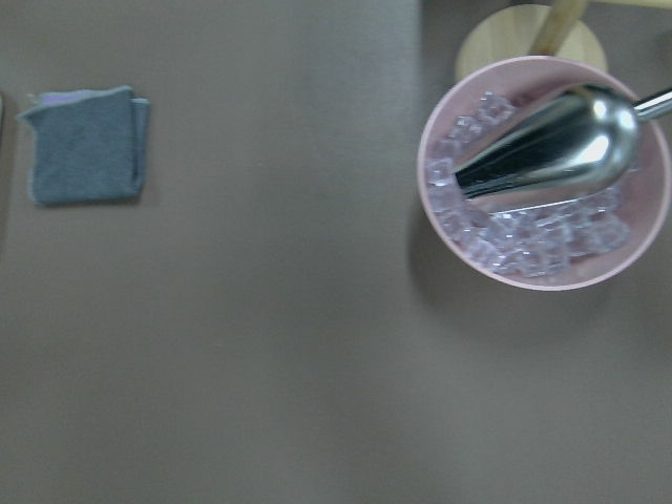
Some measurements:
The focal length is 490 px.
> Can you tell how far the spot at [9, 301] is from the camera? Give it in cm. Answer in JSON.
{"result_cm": 52.1}
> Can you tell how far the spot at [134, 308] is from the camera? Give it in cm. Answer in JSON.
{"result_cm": 50.8}
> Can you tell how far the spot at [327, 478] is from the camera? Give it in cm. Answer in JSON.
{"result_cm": 46.7}
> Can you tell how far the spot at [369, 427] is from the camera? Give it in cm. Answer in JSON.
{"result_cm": 47.1}
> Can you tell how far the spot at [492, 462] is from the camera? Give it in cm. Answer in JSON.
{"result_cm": 45.7}
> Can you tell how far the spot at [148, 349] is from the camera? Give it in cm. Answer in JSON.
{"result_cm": 50.0}
